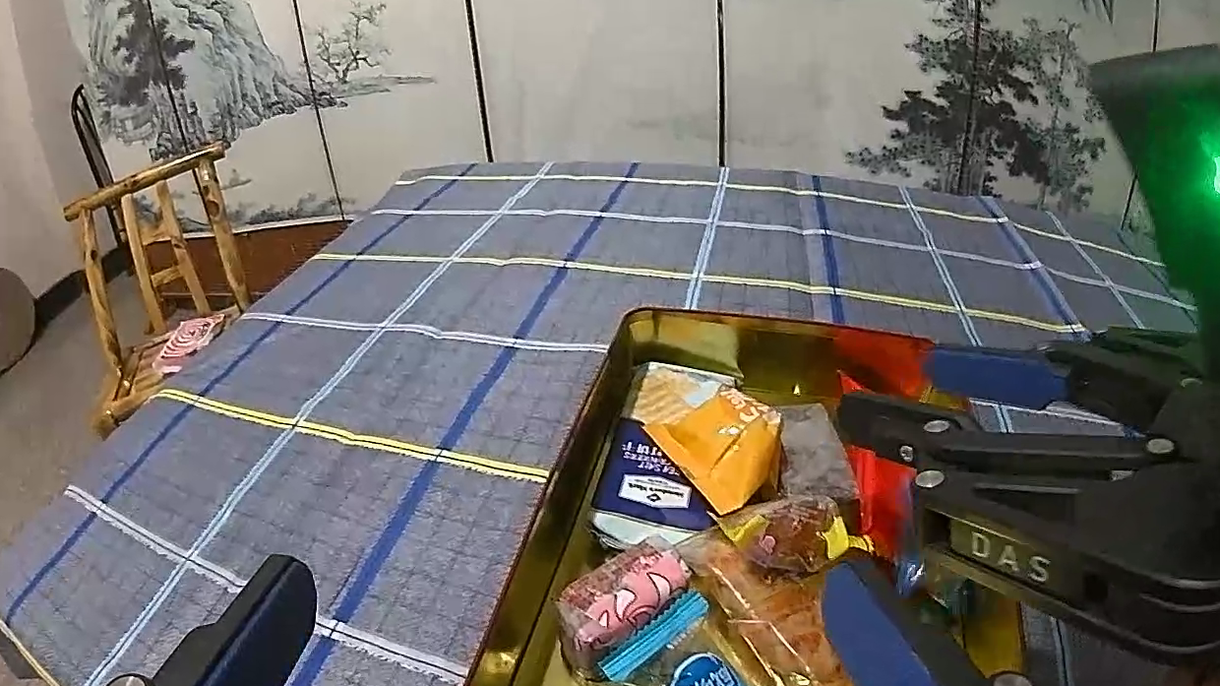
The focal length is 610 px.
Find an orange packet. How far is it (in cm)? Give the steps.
Location: (722, 443)
Edges: (685, 474), (765, 405)
Size in the image = √((765 - 685)² + (474 - 405)²) = 106 px
True size ≈ 4.4 cm
Distance = focal length × true size / size in the image = 610 × 4.4 / 106 = 25.3 cm
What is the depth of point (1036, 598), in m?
0.085
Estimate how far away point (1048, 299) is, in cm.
38.6
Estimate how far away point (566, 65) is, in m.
1.082
